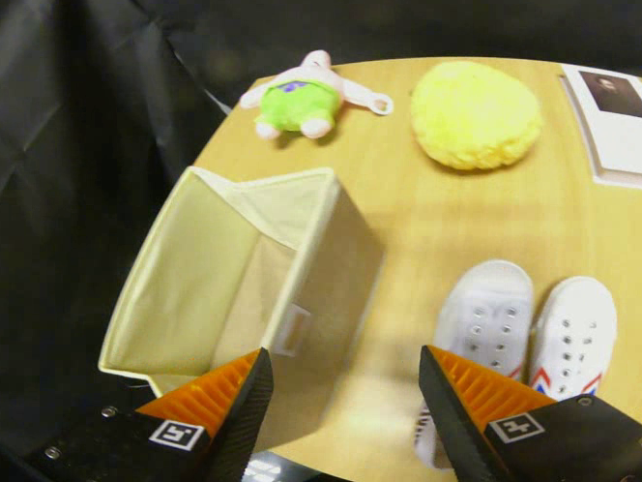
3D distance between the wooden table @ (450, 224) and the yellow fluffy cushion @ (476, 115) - 151 mm.
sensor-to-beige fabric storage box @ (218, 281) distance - 405 mm.
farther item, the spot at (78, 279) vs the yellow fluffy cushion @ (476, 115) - The spot at (78, 279).
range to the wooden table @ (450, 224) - 360 mm.
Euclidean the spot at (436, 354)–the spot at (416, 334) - 208 mm.
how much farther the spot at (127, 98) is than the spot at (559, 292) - 529 mm.
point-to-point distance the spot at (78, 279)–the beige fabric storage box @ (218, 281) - 630 mm.
